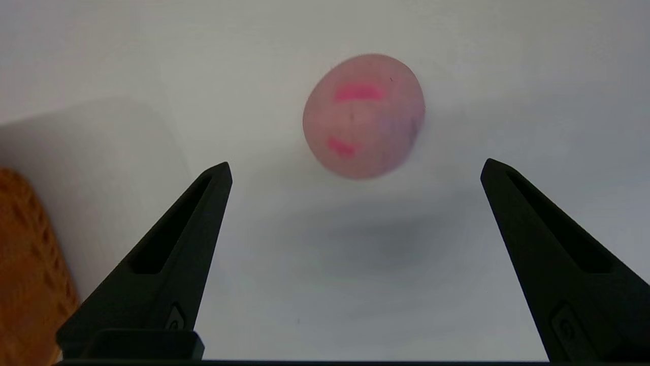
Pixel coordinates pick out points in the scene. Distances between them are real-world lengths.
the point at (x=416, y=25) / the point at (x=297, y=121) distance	9.6 centimeters
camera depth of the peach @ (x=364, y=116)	20.9 centimeters
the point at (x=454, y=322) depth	24.0 centimeters
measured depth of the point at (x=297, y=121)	21.8 centimeters
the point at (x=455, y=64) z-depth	20.8 centimeters
